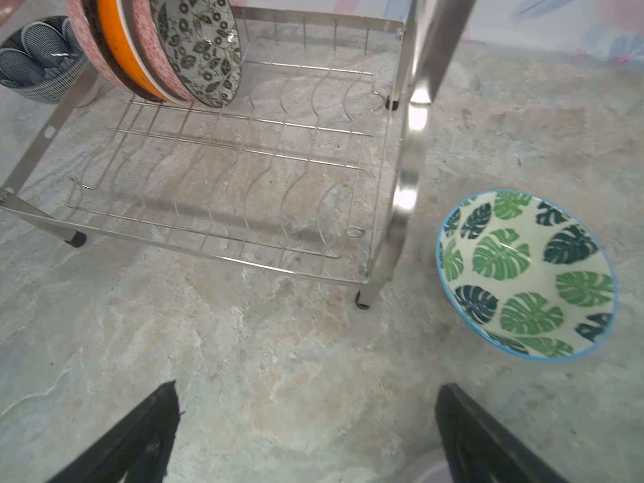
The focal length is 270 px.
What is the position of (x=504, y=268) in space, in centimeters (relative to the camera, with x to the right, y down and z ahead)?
(16.4, 2.3, 25.7)

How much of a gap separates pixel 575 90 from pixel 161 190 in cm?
50.1

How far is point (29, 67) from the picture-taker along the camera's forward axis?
0.33 meters

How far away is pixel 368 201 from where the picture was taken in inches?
11.62

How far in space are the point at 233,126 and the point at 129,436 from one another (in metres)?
0.33

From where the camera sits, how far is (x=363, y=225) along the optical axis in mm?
285

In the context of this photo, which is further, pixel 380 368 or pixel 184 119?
pixel 184 119

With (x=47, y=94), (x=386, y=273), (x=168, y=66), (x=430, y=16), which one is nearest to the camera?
(x=430, y=16)

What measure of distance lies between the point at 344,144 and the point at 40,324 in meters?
0.36

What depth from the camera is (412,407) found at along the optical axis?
0.747ft

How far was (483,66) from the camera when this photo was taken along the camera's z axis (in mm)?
362

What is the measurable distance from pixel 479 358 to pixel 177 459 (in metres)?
0.26

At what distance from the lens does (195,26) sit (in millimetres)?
281

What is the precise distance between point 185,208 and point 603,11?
54.0cm

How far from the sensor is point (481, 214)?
0.802 feet

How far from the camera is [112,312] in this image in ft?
0.84

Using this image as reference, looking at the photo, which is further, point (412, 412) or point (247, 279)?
point (247, 279)

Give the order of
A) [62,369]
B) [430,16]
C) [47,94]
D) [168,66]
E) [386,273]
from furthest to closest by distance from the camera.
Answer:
[47,94], [62,369], [168,66], [386,273], [430,16]

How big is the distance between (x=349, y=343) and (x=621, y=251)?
268 mm

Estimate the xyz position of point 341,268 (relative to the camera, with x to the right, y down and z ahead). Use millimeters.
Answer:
(18, 25, 269)

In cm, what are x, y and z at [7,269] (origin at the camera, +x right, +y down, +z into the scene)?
(-33.4, 2.8, 27.2)

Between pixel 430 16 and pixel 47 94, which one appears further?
pixel 47 94

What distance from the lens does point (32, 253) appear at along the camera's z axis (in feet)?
0.91
